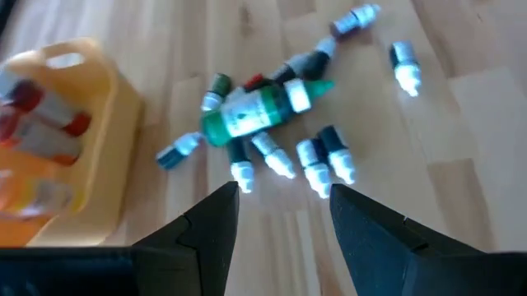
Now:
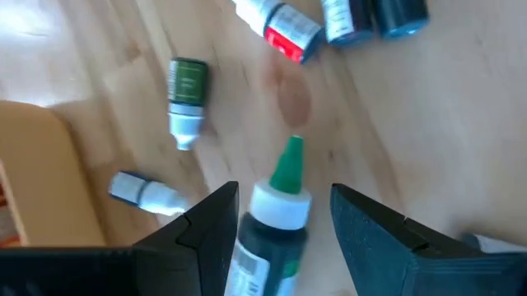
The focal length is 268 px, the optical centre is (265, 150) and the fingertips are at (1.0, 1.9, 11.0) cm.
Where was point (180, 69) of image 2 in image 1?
[218, 77]
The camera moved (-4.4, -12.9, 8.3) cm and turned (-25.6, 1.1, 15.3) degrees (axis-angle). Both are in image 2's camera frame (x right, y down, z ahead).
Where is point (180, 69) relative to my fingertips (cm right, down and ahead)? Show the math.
Match in image 1: (218, 77)
Lens distortion: small
With the camera's turn undone = (218, 77) rotated by (25.6, -1.1, -15.3) degrees = (159, -58)
Shift in y = -58 - 69 = -127 px
Pixels from centre = -58 - 150 = -208 px
Depth = (focal length · move down - pixels from centre · move ahead) / shift = (268 · (-12.9) - (-208) · 8.3) / (-127) = (-3457.2 - (-1726.4)) / (-127) = -1730.8 / (-127) = 13.6 cm
Right of the camera = (x - centre x) · depth / focal length = (180 - 265) · 13.6 / 268 = -4.3 cm
Down from the camera = (y - centre y) · depth / focal length = (69 - 150) · 13.6 / 268 = -4.1 cm
Offset = (right, down, depth) - fingertips = (-4.3, -4.1, 13.6) - (1.0, 1.9, 11.0) = (-5.3, -6.0, 2.6) cm
Would closing now pinch that exact spot? no
